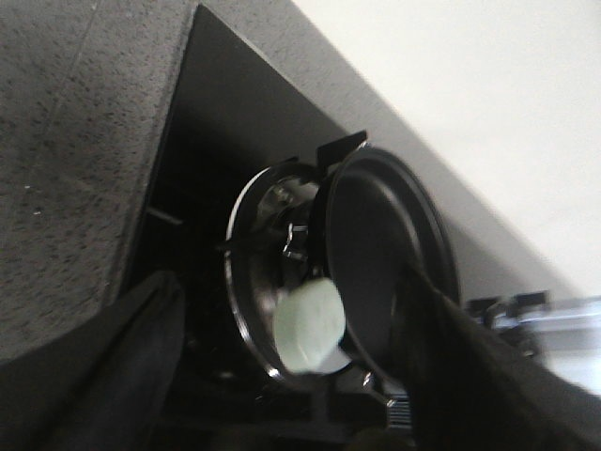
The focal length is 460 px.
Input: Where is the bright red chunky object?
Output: The chunky object is pale green, not bright red, and it sits in front of the round dark cookware.
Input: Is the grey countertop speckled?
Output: Yes, the grey countertop has small speckles.
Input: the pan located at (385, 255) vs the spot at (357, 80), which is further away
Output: the spot at (357, 80)
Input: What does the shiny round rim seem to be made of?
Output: Shiny metal
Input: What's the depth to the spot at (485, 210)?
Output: roughly 77.3 centimetres
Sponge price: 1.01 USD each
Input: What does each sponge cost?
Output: Each sponge costs 1.01 USD.
